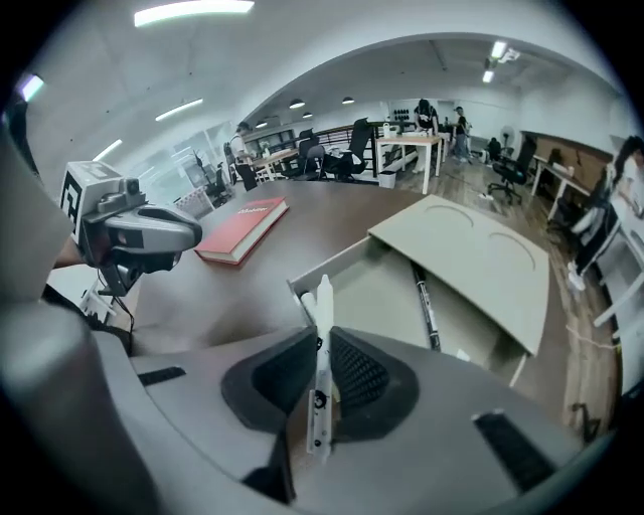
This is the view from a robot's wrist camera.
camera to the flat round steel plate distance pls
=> I can't tell, because I don't see any flat round steel plate.
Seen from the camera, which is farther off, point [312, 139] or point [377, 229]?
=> point [312, 139]
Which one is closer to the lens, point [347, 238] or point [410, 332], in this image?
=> point [410, 332]
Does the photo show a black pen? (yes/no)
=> yes
